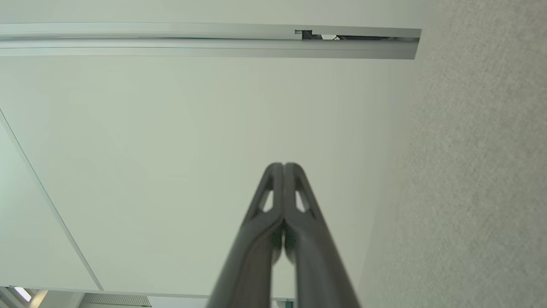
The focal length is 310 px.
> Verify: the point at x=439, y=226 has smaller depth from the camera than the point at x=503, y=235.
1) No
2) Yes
1)
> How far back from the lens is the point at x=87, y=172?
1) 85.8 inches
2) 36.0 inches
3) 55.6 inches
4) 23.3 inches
2)
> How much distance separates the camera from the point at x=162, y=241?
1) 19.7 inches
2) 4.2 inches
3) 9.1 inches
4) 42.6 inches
4)
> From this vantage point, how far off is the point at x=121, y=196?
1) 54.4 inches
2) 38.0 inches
2)
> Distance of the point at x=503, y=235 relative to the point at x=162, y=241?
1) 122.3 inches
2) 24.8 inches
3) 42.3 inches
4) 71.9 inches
3)
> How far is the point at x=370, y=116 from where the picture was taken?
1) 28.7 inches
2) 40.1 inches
1)
